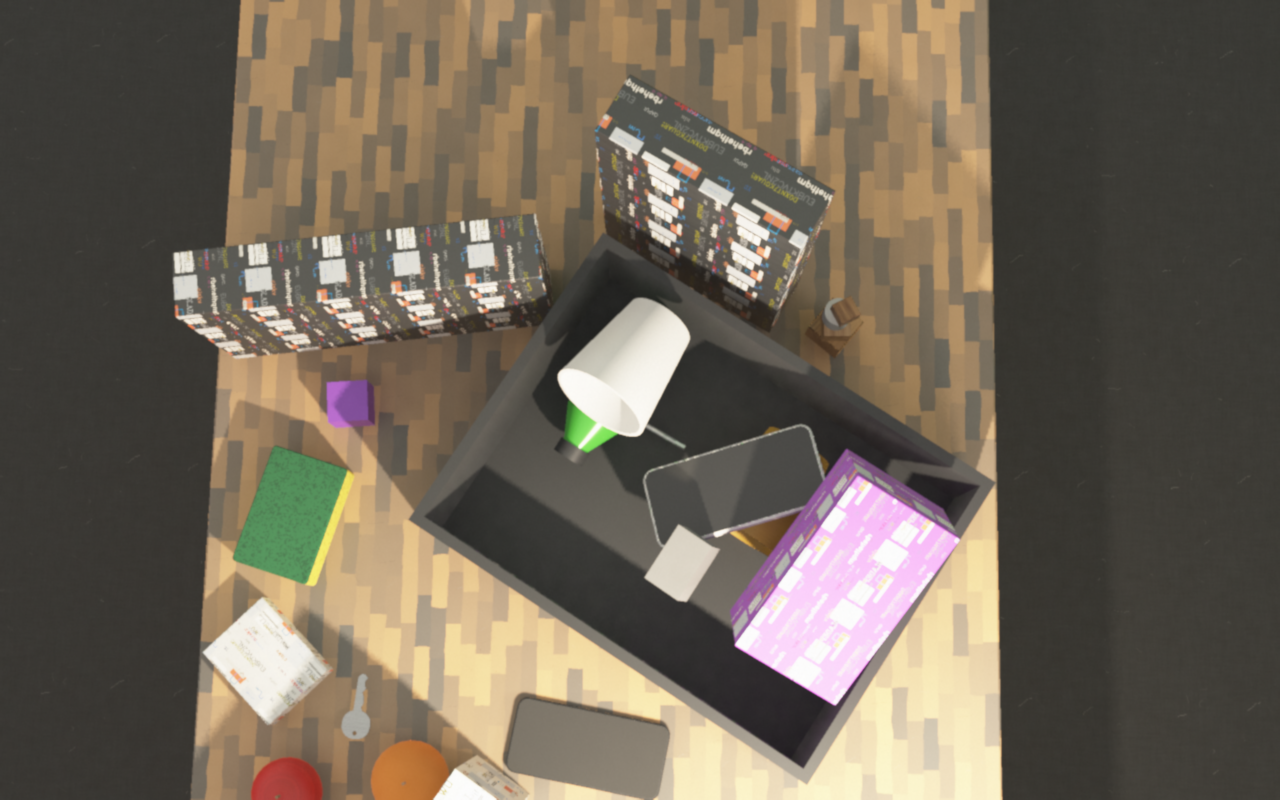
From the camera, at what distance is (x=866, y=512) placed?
4.019 feet

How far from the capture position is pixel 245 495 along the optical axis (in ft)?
4.726

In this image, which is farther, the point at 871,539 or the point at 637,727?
the point at 637,727

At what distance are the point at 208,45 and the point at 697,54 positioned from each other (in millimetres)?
1204

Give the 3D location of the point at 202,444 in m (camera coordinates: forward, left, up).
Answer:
(2.335, 0.659, -0.067)

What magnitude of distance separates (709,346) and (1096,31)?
4.206 ft

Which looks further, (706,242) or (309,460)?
(309,460)

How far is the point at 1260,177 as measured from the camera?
2389 mm

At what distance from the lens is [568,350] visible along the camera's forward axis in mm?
1457

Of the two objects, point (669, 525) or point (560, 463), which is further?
point (560, 463)

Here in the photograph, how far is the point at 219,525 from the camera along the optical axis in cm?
143.6

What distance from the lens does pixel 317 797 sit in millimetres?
1360

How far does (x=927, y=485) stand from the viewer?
4.706ft

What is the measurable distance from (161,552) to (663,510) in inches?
47.71

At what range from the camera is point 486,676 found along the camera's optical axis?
141.3cm

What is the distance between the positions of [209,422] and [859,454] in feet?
4.072

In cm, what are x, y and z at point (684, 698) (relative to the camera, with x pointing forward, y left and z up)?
(129.1, -3.7, -24.8)
